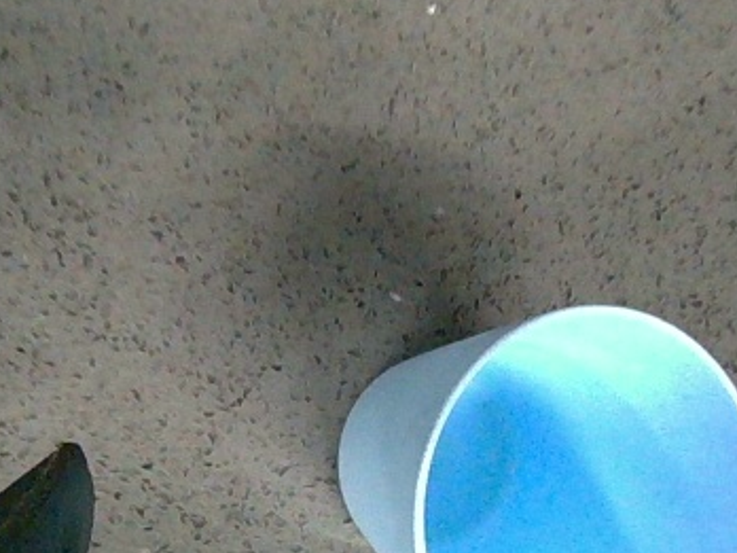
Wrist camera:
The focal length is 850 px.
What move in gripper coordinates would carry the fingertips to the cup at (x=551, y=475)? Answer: right by 4.4 centimeters; down by 7.9 centimeters; forward by 9.0 centimeters
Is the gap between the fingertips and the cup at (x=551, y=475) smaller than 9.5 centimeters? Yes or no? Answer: no
